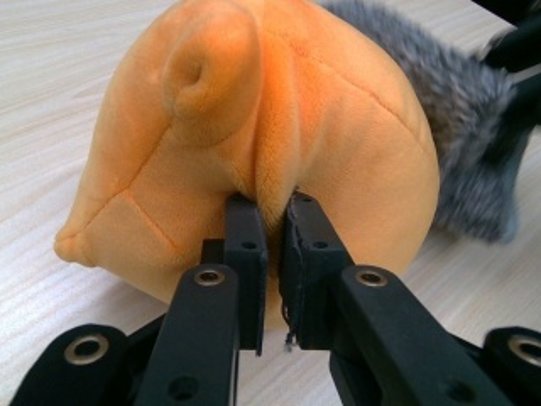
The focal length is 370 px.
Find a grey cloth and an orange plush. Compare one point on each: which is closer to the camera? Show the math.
Grey cloth: at (464, 90), depth ≈ 15.1 cm
Orange plush: at (259, 105), depth ≈ 9.2 cm
Comparison: 9.2 < 15.1
Closer to the camera: orange plush
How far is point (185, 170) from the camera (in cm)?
9.8
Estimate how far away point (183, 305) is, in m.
0.06
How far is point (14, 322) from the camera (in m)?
0.16
